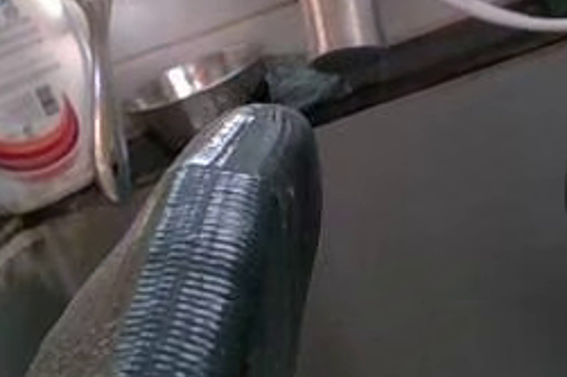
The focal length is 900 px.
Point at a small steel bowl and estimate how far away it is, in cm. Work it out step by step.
Pixel: (190, 93)
Edges: (137, 132), (258, 53)
Size in pixels = sqrt((258 - 137)**2 + (132 - 53)**2) = 145 px
Real size ~ 8.0 cm
Depth = focal length * real size / size in pixels = 900 * 8.0 / 145 = 49.7 cm
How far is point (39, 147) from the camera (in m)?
0.48
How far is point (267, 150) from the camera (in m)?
0.08
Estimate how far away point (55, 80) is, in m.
0.48
